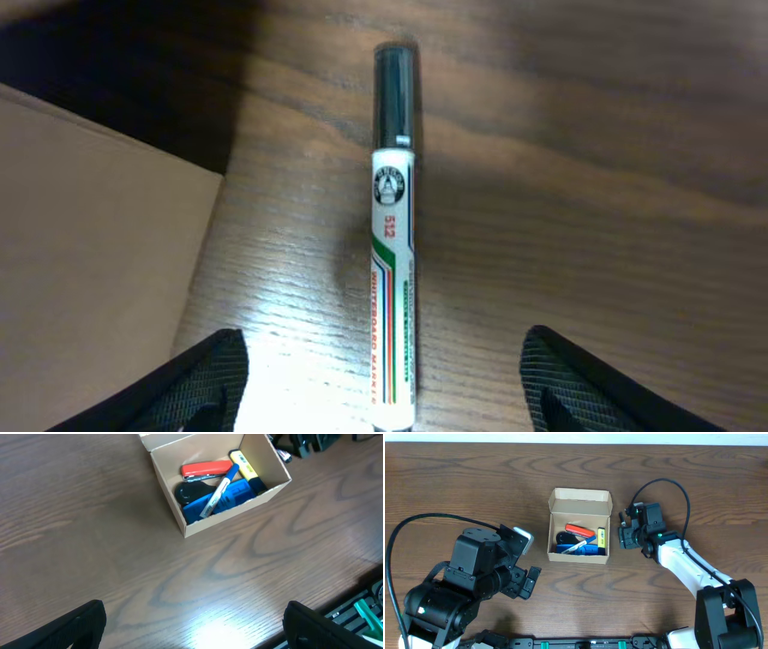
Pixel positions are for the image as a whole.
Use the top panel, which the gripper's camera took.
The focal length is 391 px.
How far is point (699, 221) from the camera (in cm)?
14.2
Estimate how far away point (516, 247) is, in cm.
14.4
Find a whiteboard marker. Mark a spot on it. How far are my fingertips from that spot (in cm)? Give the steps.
Where the fingertips would meet: at (379, 357), depth ≈ 9.5 cm
Whiteboard marker: at (393, 240), depth ≈ 13.0 cm
Ahead = object depth - fingertip depth = 13.0 - 9.5 = 3.5 cm
Right of the fingertips ≈ 0.4 cm
Down from the fingertips ≈ -2.6 cm
Straight-line distance = √(ahead² + right² + down²) = √(3.5² + 0.4² + (-2.6)²) = 4.4 cm
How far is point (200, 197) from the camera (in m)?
0.134
